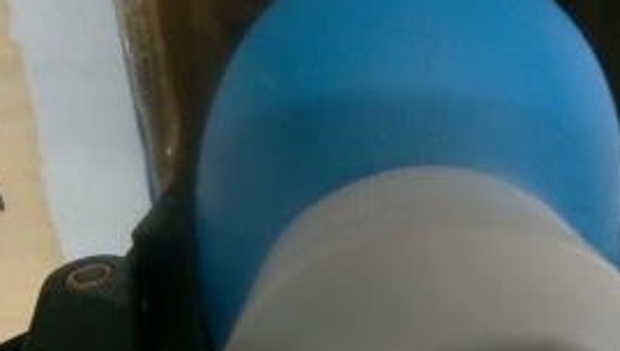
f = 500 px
The actual distance between the blue bottle @ (416, 95) and the white cap @ (450, 326) is close to thirty-nine millimetres.
Between the blue bottle @ (416, 95) and the white cap @ (450, 326), the object deeper in the scene is the blue bottle.
In the real scene, point (121, 273) and point (12, 38) are separated by two hundred twenty-five millimetres, point to point.
The distance from the camera to point (174, 269) is ninety-four millimetres.
